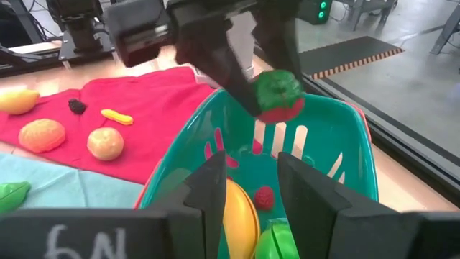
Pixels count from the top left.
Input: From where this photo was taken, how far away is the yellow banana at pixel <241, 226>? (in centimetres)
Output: around 21.6 centimetres
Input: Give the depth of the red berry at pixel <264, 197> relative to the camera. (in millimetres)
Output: around 261 millimetres
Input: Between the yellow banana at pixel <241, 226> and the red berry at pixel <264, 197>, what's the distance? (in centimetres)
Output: around 5.5 centimetres
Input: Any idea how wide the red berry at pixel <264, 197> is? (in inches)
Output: around 0.9 inches
